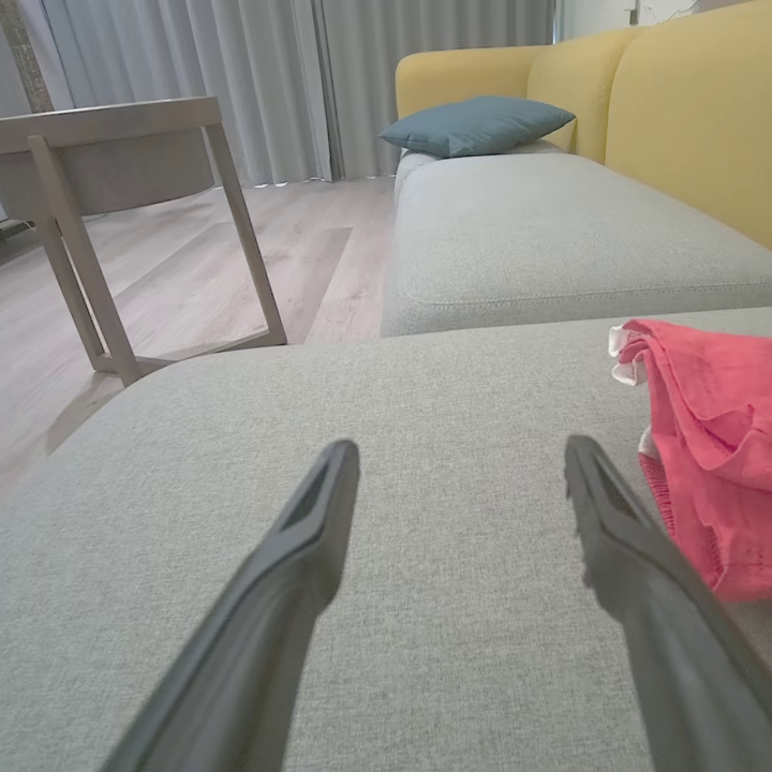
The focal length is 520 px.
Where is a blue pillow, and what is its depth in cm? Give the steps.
Location: (475, 122)
Endpoints: (380, 134), (575, 118)
Size in pixels = sqrt((575 - 380)^2 + (134 - 118)^2) = 196 px
Actual size ≈ 65.3 cm
Distance from the camera = focal length * actual size / size in pixels = 520 * 65.3 / 196 = 173.2 cm
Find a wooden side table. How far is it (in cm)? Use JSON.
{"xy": [85, 140], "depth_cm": 76.5}
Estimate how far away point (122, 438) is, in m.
0.372
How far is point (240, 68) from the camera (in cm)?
315.6
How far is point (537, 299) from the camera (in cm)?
64.6
